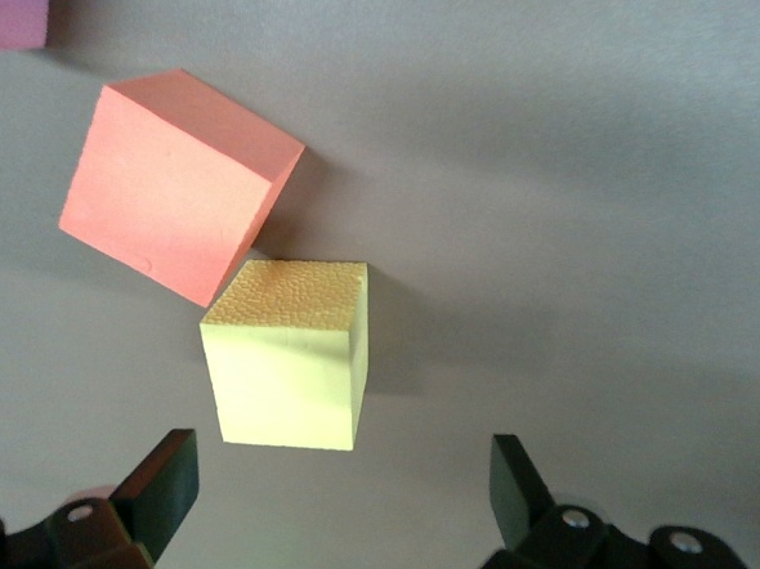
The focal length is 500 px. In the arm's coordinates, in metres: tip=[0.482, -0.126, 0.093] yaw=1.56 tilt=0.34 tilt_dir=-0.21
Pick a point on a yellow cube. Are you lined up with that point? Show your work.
Yellow cube: pixel (289, 372)
Spot straight below the gripper: (361, 358)
Offset right in the image ≈ -0.028 m
Offset up in the image ≈ 0.003 m
Image right, in the arm's axes = (cos(yaw), sin(yaw)) = (cos(1.56), sin(1.56)) = (0.011, 1.000)
Image up, in the arm's axes = (-sin(yaw), cos(yaw)) = (-1.000, 0.011)
Move = offset right * image right + offset up * image up = -0.028 * (0.011, 1.000) + 0.003 * (-1.000, 0.011) = (-0.003, -0.028) m
Goal = tip + move = (0.482, -0.126) + (-0.003, -0.028) = (0.479, -0.154) m
Distance to move = sqrt((-0.003)^2 + (-0.028)^2) = 0.028 m
Lined up (within 0.02 m)? 0.028 >= 0.02, so no
